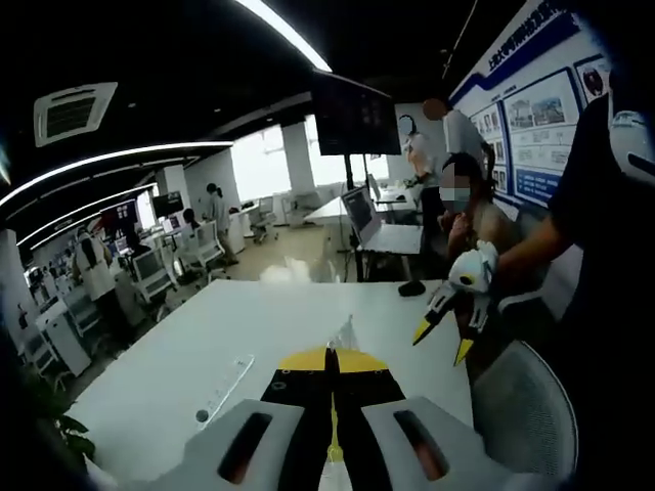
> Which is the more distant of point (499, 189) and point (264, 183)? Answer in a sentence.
When point (499, 189) and point (264, 183) are compared by camera distance, the farther is point (264, 183).
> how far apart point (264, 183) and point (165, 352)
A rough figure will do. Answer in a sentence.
The straight-line distance between point (264, 183) and point (165, 352) is 5.1 m.
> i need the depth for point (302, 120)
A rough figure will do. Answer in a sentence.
The distance between the lens and point (302, 120) is 4.5 m.
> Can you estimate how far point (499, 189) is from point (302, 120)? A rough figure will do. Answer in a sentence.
As the crow flies, point (302, 120) to point (499, 189) is 4.4 m.
